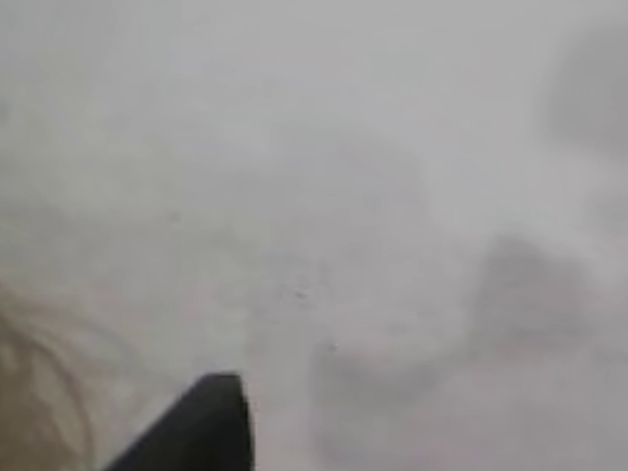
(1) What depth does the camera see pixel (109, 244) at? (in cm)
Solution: 26.1 cm
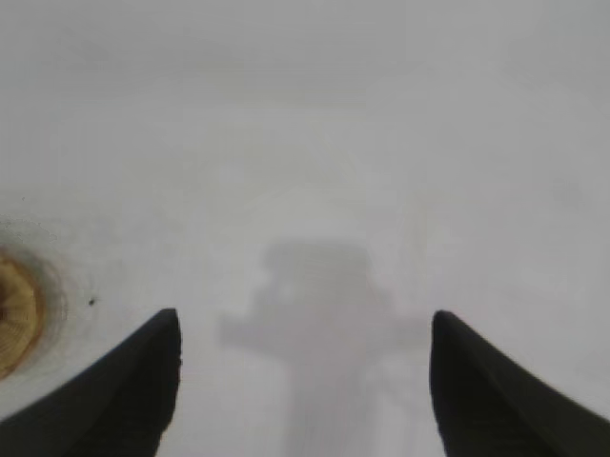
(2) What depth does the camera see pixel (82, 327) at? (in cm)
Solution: 39.2 cm
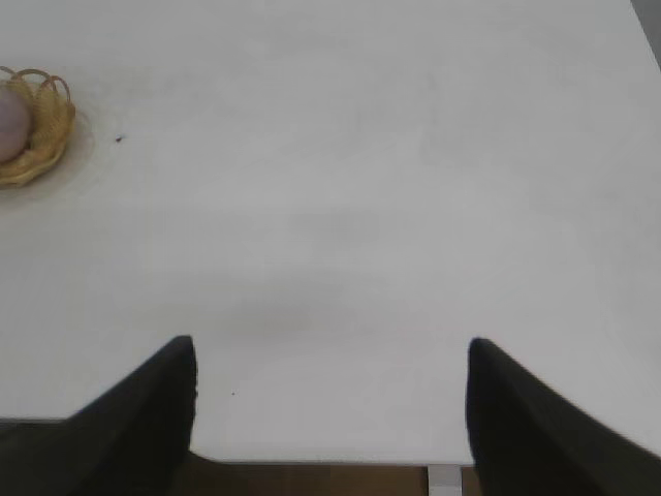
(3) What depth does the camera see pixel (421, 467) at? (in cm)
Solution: 30.3 cm
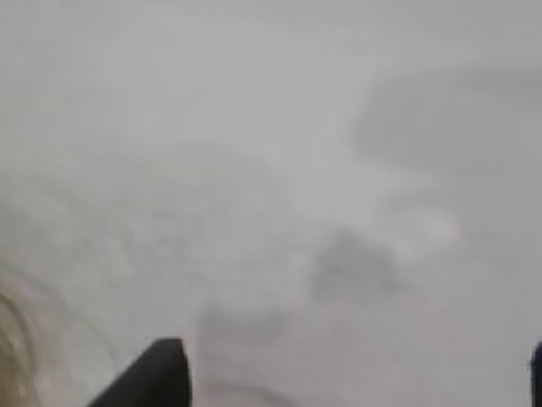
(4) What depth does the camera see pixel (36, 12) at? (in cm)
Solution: 26.4 cm
